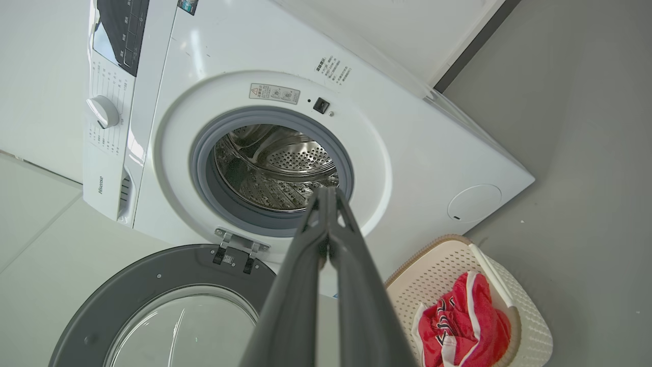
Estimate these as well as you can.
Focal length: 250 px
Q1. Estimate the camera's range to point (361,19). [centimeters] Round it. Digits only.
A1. 86

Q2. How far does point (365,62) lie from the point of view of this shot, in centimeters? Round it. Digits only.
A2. 38

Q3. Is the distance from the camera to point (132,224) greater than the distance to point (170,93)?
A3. Yes.

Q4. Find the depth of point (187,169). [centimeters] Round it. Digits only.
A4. 53

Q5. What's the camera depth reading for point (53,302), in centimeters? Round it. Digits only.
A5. 92

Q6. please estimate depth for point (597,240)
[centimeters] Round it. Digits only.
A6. 41

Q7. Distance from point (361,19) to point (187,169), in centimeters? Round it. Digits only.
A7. 75

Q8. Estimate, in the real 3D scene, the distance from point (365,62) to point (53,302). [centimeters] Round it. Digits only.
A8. 139

